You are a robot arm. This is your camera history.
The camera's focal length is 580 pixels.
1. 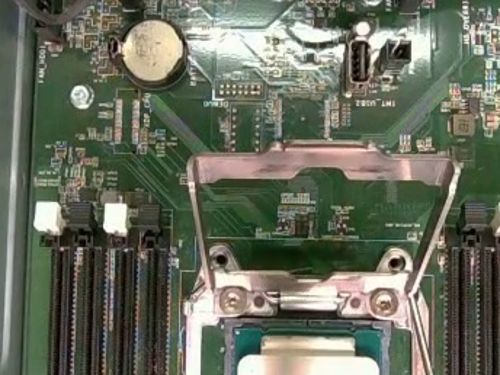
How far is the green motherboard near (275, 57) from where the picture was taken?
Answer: about 188 mm
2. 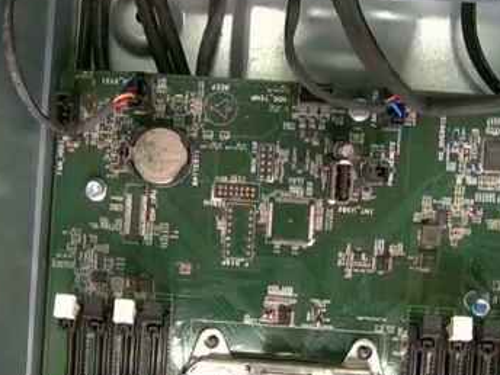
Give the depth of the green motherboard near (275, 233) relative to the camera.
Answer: about 210 mm
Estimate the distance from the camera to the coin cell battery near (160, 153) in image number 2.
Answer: about 206 mm
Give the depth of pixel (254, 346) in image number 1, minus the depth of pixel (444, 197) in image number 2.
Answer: -34 mm
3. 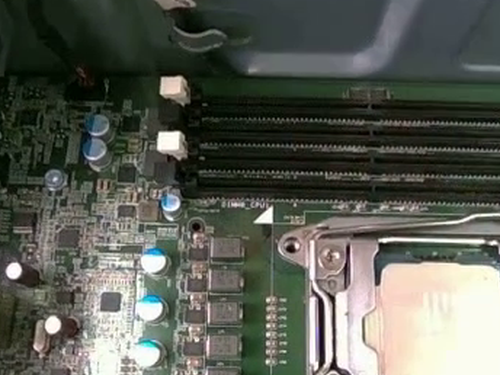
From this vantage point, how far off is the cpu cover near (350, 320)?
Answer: about 179 mm
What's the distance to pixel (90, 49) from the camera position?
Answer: about 199 mm
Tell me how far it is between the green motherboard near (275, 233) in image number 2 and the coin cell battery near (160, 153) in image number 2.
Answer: about 50 mm
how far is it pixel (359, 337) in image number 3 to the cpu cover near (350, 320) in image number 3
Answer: about 6 mm
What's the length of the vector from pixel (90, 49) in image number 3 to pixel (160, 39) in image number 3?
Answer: about 25 mm
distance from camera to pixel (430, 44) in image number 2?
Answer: about 222 mm
